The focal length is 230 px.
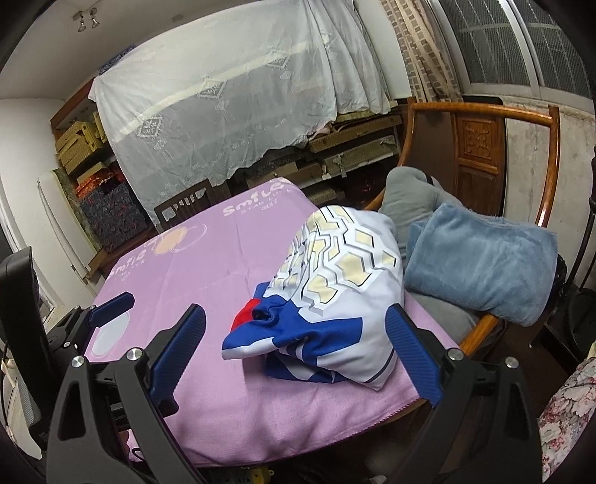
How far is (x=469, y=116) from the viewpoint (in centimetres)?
43.6

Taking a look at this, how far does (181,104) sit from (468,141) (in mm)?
1426

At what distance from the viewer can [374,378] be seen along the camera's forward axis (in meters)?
0.17

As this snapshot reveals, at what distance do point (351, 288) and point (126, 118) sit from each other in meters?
1.58

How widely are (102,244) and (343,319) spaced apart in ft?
6.69

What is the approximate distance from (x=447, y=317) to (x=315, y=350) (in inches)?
11.92

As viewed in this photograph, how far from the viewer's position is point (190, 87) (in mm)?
1033

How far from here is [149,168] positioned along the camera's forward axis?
1.15m

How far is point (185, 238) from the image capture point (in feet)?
2.36

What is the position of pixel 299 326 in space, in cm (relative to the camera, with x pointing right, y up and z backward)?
(0.3, -7.8, -20.8)

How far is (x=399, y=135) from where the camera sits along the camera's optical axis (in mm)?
1429

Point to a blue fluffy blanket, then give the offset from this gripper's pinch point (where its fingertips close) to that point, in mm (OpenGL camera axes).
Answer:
(481, 264), offset (349, -3, -199)

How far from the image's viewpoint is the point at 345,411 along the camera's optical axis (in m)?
0.18

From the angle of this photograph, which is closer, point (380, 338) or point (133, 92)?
point (380, 338)

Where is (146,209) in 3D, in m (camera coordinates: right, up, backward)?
(-0.969, 0.225, -1.252)

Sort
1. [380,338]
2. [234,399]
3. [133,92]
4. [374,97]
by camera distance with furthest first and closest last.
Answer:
[374,97], [133,92], [234,399], [380,338]

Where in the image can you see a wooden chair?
[481, 123]

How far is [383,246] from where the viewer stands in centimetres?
26.0

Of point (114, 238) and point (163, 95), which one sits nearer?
point (163, 95)
